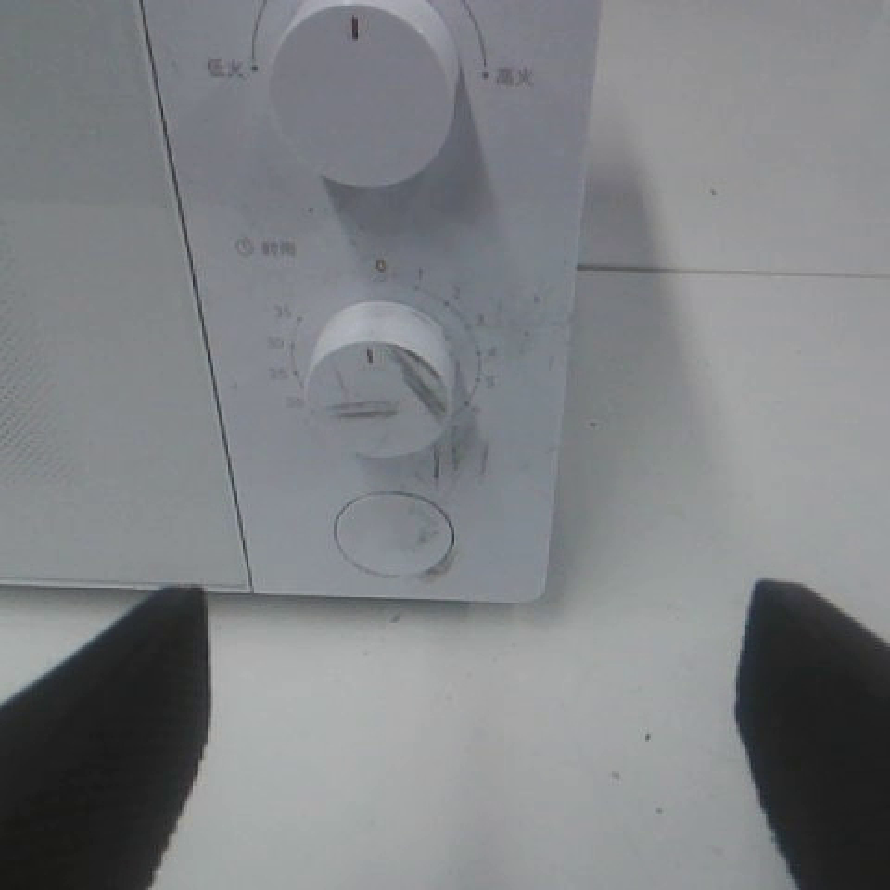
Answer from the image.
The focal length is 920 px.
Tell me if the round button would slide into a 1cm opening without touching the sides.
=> Nope
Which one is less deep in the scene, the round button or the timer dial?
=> Going with the timer dial.
